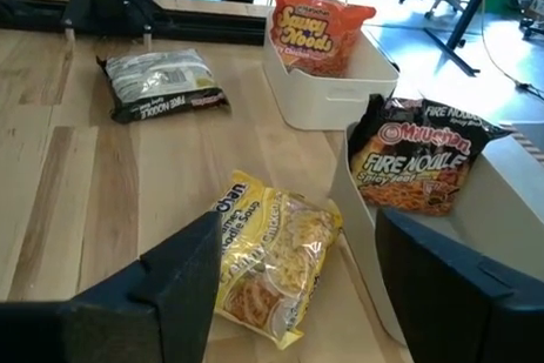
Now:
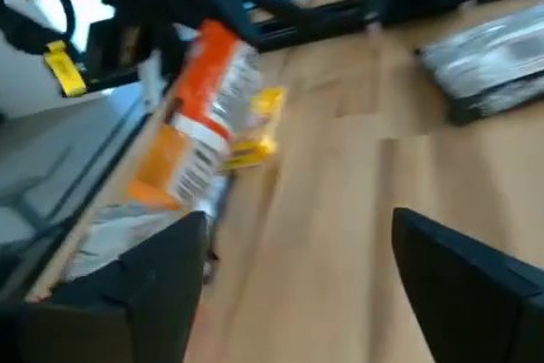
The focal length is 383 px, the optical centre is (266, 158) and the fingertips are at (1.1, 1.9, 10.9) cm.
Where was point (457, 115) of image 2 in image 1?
[121, 115]
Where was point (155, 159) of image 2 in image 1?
out of view
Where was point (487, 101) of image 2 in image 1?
[142, 108]
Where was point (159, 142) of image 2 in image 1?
out of view
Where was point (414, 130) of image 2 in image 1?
[86, 123]
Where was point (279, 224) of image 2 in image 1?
out of view
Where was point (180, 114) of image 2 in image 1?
out of view
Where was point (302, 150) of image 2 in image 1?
out of view
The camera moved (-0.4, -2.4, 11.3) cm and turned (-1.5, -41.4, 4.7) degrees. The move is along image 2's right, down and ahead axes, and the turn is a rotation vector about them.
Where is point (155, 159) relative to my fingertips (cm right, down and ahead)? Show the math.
In image 1: out of view, so can't triangulate
Depth: about 19.2 cm
Right of the camera = (x - centre x) * depth / focal length = (155 - 266) * 19.2 / 383 = -5.6 cm
Down from the camera = (y - centre y) * depth / focal length = (159 - 158) * 19.2 / 383 = 0.1 cm
From the fingertips = (right, down, depth) - fingertips = (-5.6, 0.1, 19.2) - (1.1, 1.9, 10.9) = (-6.7, -1.8, 8.3) cm
Between the fingers? no
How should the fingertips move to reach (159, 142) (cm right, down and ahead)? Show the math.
In image 1: out of view, so can't triangulate
Depth: about 19.5 cm
Right of the camera = (x - centre x) * depth / focal length = (159 - 266) * 19.5 / 383 = -5.4 cm
Down from the camera = (y - centre y) * depth / focal length = (142 - 158) * 19.5 / 383 = -0.8 cm
From the fingertips = (right, down, depth) - fingertips = (-5.4, -0.8, 19.5) - (1.1, 1.9, 10.9) = (-6.5, -2.7, 8.6) cm
Between the fingers? no
